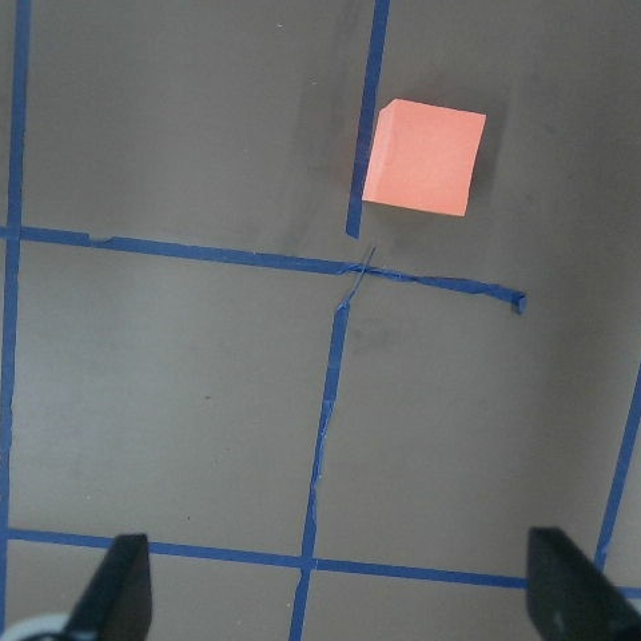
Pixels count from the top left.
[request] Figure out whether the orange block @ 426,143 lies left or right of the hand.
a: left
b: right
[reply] b
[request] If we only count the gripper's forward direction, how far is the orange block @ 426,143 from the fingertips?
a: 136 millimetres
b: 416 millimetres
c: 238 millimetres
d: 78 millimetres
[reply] c
